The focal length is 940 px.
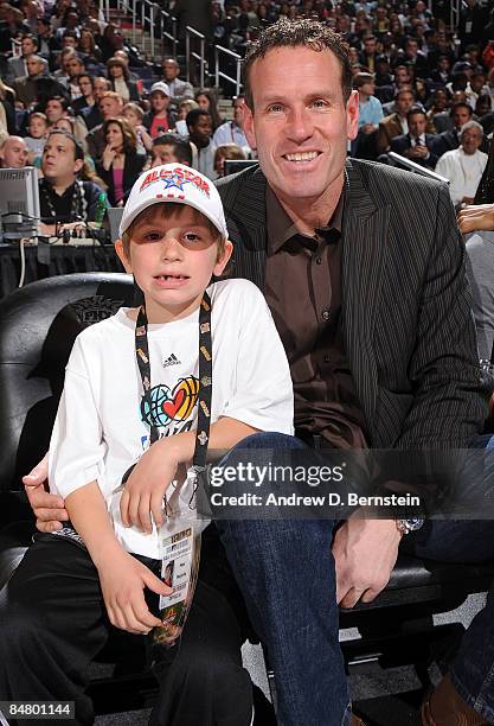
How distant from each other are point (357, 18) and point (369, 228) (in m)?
12.6

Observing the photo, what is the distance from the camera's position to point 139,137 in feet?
25.1

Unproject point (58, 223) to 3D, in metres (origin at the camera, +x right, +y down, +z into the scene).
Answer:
(-0.91, -0.67, 4.56)

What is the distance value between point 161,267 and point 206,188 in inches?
6.7

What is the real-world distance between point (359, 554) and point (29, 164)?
16.4 feet

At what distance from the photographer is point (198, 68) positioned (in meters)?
11.8

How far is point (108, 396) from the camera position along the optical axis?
158cm

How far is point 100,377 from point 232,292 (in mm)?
276

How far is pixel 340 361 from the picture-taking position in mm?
1819

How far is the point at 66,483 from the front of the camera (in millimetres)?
1530

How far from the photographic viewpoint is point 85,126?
802 cm

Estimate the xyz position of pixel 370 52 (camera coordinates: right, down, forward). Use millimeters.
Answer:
(1620, -4072, 12375)

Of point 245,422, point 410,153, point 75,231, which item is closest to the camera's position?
point 245,422

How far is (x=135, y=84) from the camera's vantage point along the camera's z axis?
9.69 meters

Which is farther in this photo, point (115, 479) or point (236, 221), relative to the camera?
point (236, 221)

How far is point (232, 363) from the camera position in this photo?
63.2 inches

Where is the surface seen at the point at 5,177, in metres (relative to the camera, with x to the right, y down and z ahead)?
(-1.16, -0.89, 4.51)

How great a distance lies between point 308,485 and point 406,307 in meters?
0.46

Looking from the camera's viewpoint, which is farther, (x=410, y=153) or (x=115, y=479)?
(x=410, y=153)

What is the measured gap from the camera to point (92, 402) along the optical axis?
158 centimetres

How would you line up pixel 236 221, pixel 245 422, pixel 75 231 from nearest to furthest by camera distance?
pixel 245 422, pixel 236 221, pixel 75 231

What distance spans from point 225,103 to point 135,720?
32.5ft

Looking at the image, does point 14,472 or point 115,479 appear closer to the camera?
point 115,479
